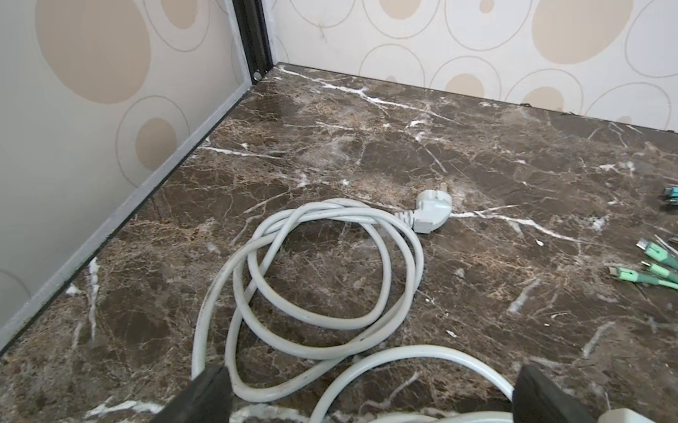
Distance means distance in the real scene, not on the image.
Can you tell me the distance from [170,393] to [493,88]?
487mm

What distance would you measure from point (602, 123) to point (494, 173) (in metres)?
0.190

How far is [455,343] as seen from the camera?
222 millimetres

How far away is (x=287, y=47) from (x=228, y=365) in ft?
1.456

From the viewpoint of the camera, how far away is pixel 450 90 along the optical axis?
1.521 feet

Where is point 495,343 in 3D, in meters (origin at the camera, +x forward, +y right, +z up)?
(0.220, 0.112, -0.088)

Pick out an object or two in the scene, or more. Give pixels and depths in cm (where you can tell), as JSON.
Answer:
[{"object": "white plug", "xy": [432, 212], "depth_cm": 26.9}, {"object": "coiled white cable", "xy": [313, 294]}]

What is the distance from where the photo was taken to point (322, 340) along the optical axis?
229 mm

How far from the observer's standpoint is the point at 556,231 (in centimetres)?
27.7

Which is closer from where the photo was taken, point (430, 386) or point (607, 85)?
point (430, 386)

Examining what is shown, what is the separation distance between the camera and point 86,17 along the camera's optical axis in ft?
0.981

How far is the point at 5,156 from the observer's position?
269mm

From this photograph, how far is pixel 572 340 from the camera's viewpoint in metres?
0.217

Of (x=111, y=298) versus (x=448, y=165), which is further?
(x=448, y=165)

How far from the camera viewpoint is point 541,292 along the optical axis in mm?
241

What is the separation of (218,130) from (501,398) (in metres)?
0.368

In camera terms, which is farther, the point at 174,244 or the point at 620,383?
the point at 174,244

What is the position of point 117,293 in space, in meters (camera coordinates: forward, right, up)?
(0.262, -0.166, -0.057)
